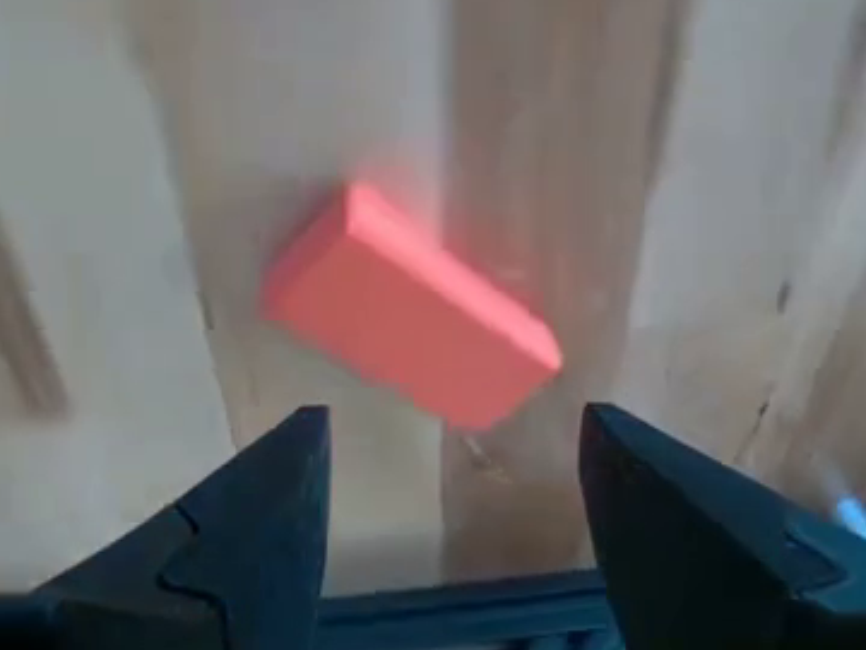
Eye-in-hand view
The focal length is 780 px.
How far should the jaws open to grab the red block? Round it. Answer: 3 centimetres or so.
